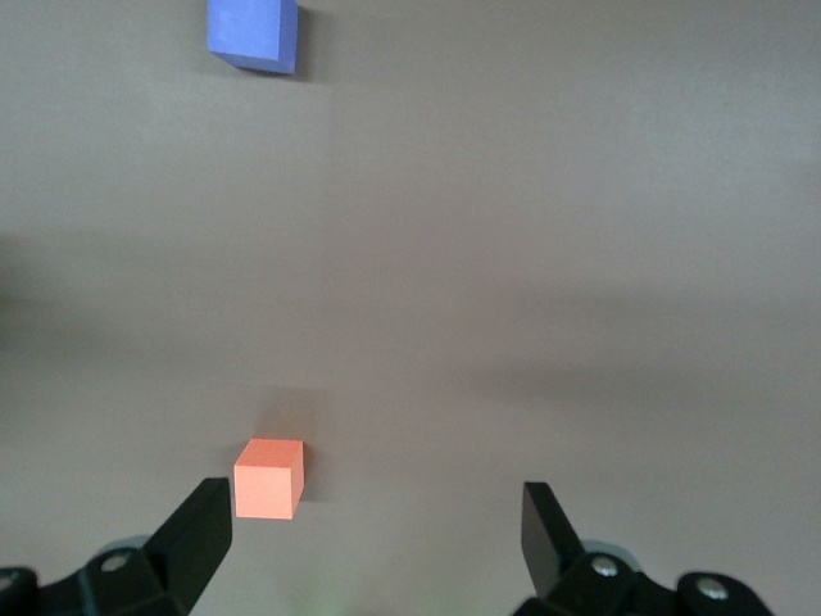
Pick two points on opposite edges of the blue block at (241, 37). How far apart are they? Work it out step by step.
Physical span ≈ 7.5 cm
Endpoints: (208, 37), (295, 37)
Span in pixels = 295 − 208 = 87 px
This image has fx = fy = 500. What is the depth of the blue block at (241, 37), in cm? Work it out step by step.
Depth = focal length × physical span ÷ span in pixels = 500 × 7.5 ÷ 87 = 43.1 cm
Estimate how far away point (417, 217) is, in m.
0.51
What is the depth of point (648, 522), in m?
0.61
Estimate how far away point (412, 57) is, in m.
0.47
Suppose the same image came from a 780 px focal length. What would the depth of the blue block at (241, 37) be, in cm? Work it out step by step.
Depth = focal length × physical span ÷ span in pixels = 780 × 7.5 ÷ 87 = 67.2 cm
